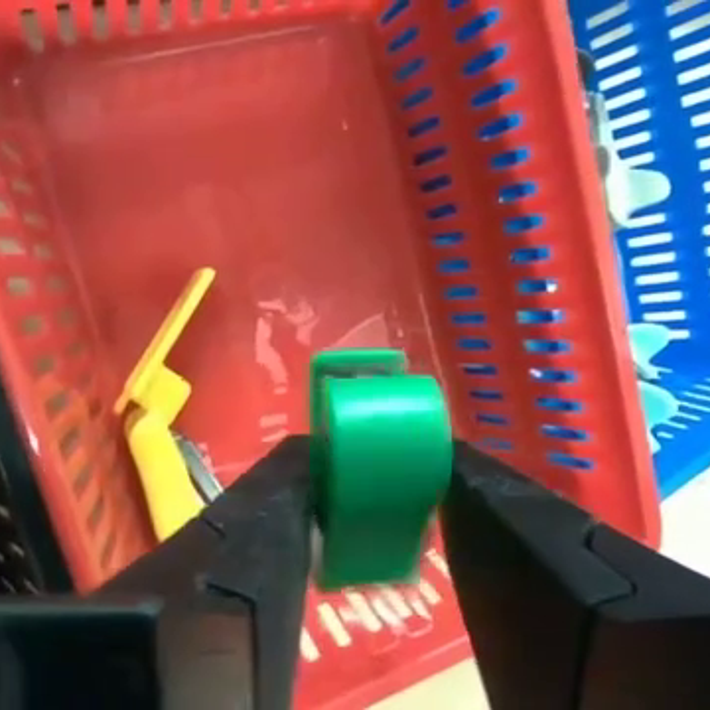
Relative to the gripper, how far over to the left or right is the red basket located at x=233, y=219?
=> 3.0 cm to the left
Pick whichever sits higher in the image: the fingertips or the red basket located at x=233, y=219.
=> the red basket located at x=233, y=219
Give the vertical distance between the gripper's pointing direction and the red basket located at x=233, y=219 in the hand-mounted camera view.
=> 3.4 cm up
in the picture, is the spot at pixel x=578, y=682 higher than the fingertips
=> no
